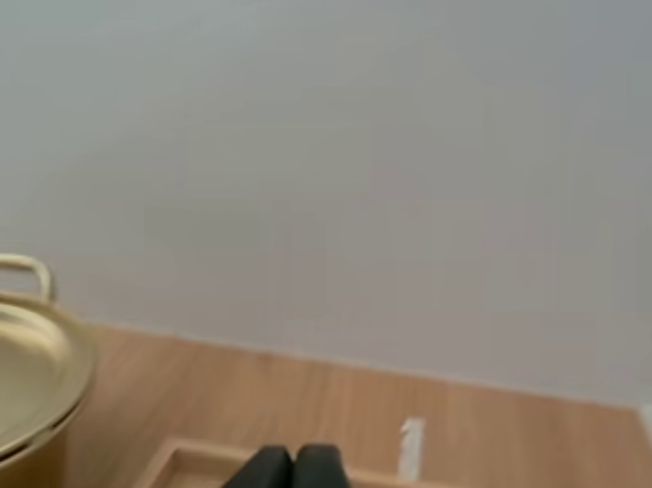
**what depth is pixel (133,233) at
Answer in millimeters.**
489

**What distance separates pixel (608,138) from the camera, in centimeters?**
40.2

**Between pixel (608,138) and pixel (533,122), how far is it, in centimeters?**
4.6

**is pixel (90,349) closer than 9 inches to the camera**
no

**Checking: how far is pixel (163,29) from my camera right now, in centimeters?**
43.0

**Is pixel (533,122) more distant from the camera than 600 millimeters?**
no

